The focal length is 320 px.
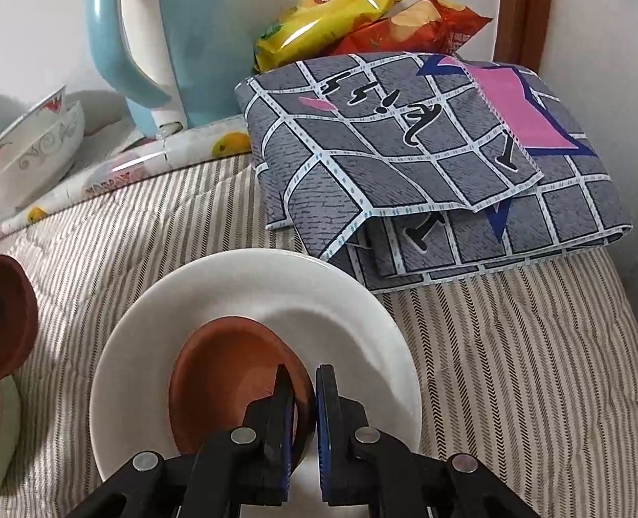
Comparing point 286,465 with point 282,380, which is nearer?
point 286,465

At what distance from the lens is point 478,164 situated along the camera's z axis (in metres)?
0.18

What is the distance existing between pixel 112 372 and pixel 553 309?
239 mm

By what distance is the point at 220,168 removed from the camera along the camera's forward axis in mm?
248

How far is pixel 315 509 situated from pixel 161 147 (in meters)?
0.27

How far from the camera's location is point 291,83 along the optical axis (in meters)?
0.20

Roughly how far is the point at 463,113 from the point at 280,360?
0.20 metres

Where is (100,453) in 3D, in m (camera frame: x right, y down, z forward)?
(-0.081, 0.069, 0.078)

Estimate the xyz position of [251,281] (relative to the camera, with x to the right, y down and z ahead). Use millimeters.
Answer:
(-27, 9, 125)

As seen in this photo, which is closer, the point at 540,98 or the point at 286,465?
the point at 286,465

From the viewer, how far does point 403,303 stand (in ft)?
0.55

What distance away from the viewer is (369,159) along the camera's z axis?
0.15 m

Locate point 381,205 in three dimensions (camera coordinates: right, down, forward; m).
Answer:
(0.026, -0.022, 0.127)

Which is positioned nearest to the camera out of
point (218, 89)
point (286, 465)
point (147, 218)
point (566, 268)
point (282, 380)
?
point (286, 465)

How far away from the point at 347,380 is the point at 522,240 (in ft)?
0.48

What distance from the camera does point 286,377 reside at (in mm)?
103

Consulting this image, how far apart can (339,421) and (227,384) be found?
56 millimetres

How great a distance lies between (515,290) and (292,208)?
0.463 ft

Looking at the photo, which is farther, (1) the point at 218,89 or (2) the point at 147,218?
(1) the point at 218,89

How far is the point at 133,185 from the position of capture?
254 millimetres

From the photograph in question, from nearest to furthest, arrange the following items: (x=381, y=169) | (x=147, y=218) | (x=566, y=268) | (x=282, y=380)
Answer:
(x=282, y=380) < (x=381, y=169) < (x=566, y=268) < (x=147, y=218)

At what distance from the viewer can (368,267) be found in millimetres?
172

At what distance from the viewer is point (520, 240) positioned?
0.17 metres
